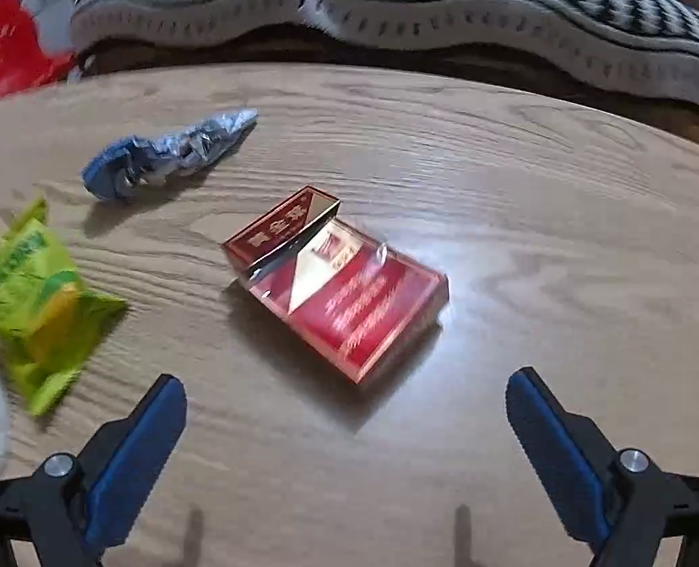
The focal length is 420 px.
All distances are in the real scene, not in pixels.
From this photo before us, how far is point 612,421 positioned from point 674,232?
0.488ft

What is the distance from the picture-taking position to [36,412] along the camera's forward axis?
0.147 meters

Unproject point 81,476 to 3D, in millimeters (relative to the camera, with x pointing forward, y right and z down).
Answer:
(66, -55, 41)

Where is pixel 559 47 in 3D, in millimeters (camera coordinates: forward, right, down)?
(580, 376, -415)

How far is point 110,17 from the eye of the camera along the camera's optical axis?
67.1 centimetres

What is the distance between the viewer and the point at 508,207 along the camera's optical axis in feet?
0.733

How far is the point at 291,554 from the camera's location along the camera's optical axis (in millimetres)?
129

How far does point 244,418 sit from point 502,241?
0.153m

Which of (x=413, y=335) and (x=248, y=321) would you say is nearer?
(x=413, y=335)

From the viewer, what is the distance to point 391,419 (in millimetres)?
159

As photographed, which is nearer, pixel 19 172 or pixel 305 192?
pixel 305 192

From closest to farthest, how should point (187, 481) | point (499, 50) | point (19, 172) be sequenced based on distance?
point (187, 481)
point (19, 172)
point (499, 50)

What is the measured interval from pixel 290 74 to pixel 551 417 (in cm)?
32.7

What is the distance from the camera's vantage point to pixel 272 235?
18.3cm

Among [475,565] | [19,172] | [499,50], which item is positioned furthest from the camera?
[499,50]

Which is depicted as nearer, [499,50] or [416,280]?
[416,280]

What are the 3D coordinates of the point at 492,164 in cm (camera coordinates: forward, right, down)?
(24.5, 9.1, -7.5)

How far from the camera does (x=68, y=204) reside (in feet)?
0.785

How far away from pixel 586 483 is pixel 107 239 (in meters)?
0.254

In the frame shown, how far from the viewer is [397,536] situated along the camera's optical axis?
13.2 centimetres

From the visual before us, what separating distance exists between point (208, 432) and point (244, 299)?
0.066m

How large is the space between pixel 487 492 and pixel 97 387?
0.579 feet

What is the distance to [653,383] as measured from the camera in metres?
0.158
